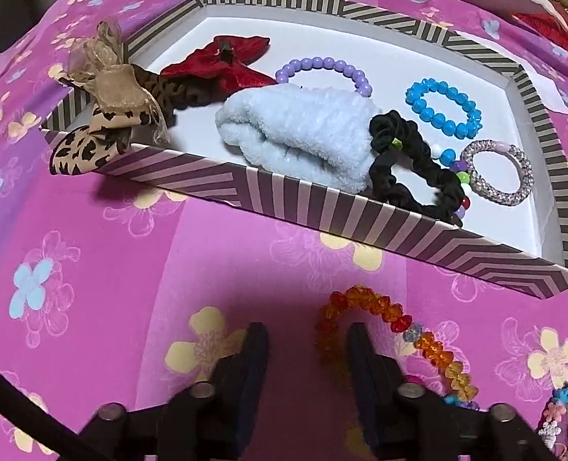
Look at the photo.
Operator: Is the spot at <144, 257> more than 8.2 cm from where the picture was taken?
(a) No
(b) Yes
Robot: (b)
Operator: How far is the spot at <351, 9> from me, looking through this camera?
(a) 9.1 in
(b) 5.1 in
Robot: (a)
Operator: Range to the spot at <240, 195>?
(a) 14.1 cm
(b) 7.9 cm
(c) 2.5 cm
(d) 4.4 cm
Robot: (a)
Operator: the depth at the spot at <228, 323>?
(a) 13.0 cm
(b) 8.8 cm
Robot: (a)
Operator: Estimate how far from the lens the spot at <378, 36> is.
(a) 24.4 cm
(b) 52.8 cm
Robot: (a)
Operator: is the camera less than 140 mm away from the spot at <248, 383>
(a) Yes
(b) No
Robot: (a)
